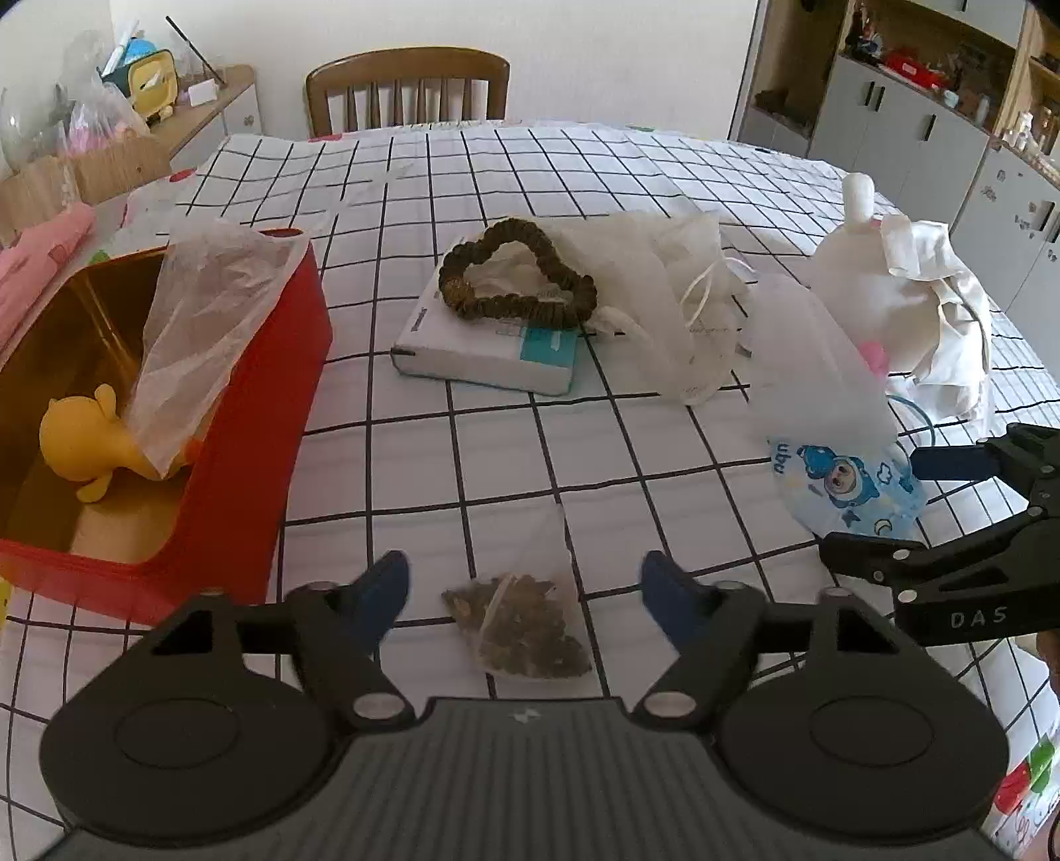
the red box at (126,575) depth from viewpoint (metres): 0.107
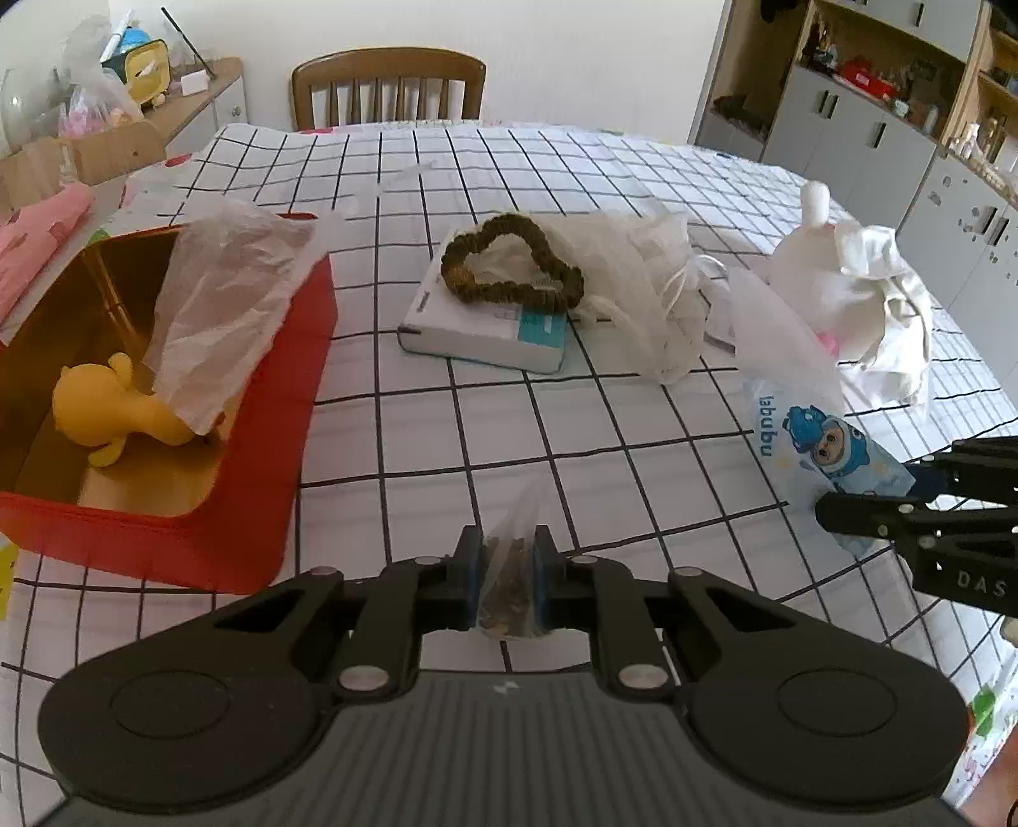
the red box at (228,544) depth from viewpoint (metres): 0.139
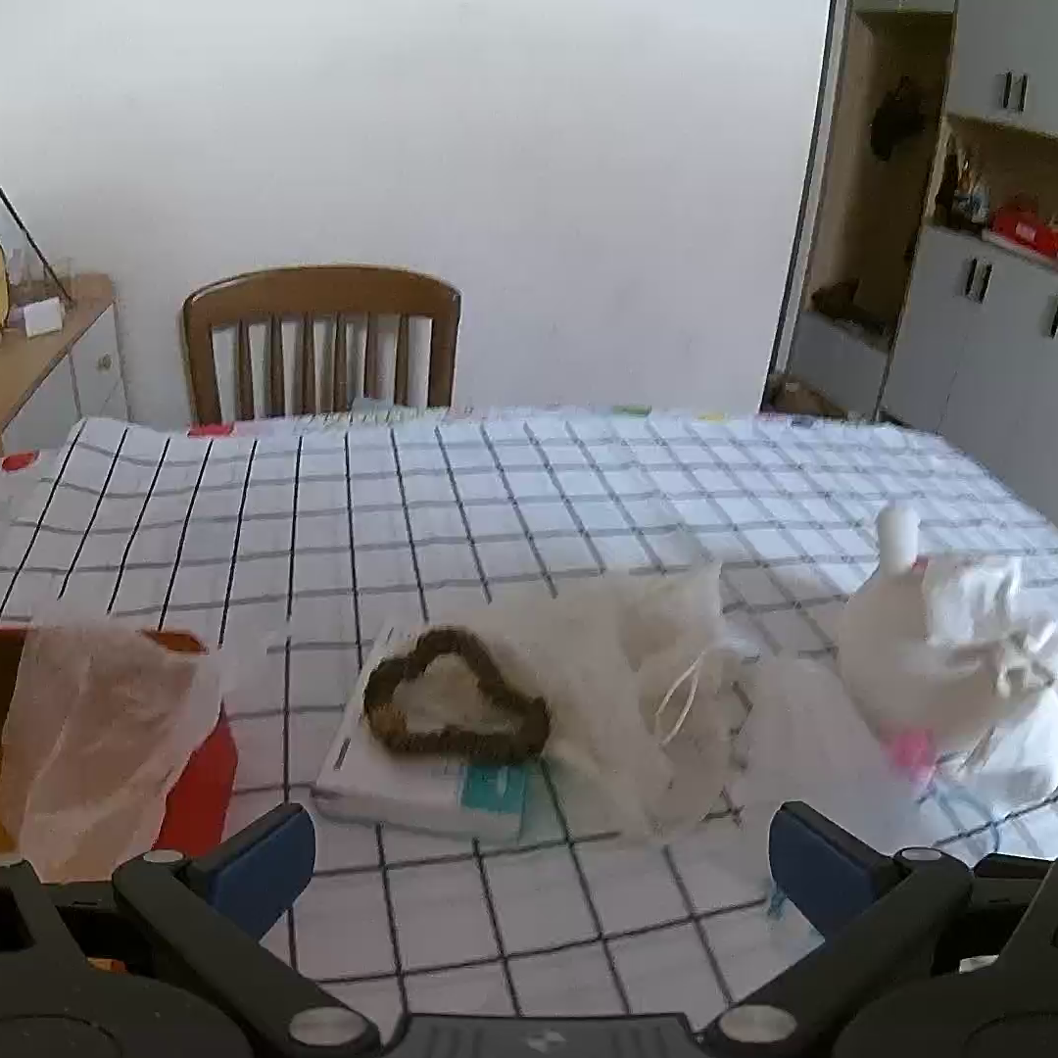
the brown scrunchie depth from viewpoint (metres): 0.303
